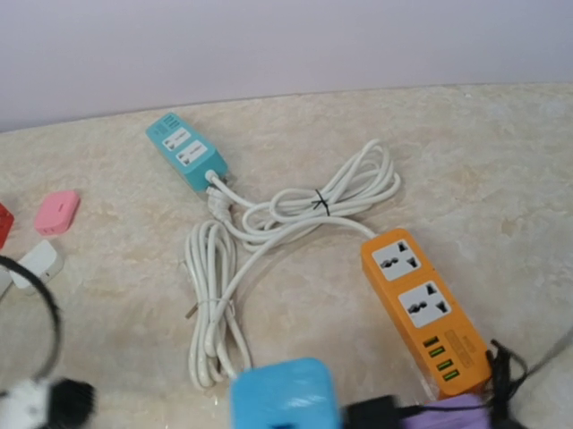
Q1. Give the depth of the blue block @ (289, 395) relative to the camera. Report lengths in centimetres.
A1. 26.4

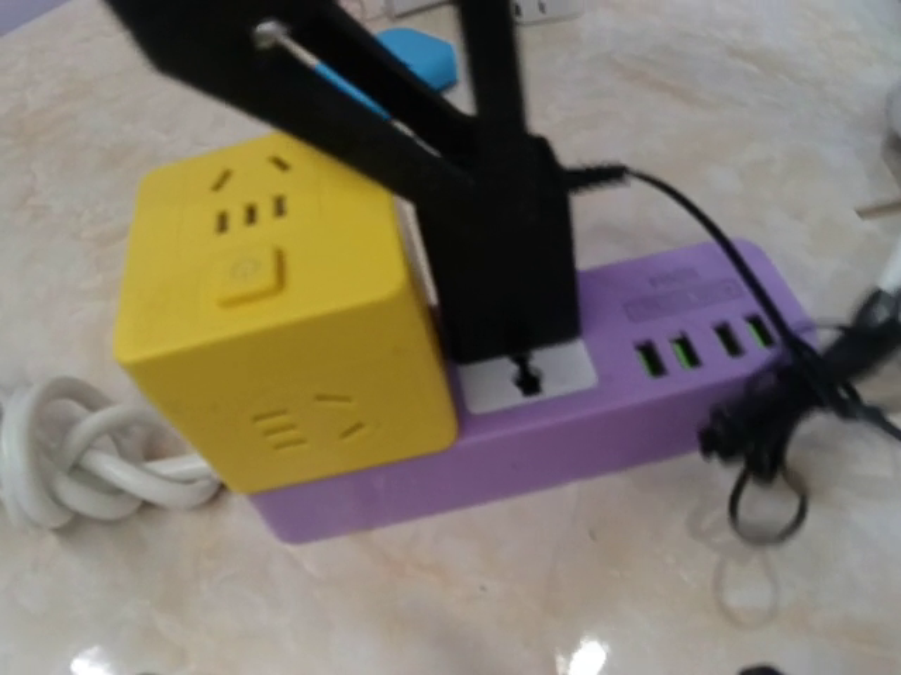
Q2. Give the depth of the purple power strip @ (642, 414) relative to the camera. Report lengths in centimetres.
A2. 17.4

